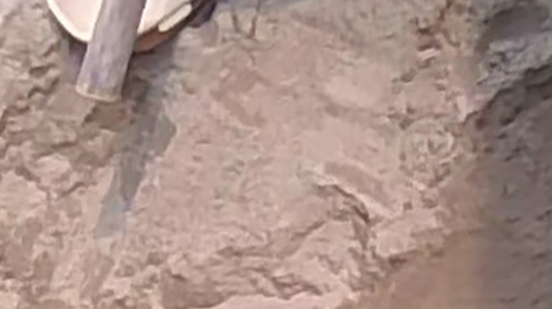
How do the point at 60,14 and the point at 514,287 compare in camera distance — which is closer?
the point at 514,287

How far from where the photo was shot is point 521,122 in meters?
1.928

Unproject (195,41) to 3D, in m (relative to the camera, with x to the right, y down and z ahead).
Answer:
(-0.154, -0.215, 2.067)

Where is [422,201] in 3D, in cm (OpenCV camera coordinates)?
(25.8, 8.4, 190.6)

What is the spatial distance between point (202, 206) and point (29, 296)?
48.0 centimetres

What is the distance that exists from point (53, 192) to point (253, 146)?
541mm

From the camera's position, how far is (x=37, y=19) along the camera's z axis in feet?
7.502

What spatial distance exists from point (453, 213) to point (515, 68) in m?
0.290

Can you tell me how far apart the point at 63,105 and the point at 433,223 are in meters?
0.904

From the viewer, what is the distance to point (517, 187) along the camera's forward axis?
75.03 inches

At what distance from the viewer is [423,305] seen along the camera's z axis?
6.108 feet

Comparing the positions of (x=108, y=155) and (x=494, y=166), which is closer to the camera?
(x=494, y=166)

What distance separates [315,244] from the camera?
1939 millimetres

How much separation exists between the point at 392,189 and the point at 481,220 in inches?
6.52

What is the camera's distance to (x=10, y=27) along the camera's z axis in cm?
229.3

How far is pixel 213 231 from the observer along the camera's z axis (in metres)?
2.006

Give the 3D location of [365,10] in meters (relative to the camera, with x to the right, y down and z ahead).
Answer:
(0.163, -0.262, 1.960)

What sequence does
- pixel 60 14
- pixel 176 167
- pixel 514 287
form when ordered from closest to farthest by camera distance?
pixel 514 287 < pixel 176 167 < pixel 60 14

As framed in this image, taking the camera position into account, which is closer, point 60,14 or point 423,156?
point 423,156

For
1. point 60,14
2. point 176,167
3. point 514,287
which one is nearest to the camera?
point 514,287

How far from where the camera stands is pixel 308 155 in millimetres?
1968

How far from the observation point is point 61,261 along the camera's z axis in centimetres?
222.8

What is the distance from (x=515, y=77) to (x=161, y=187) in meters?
0.690
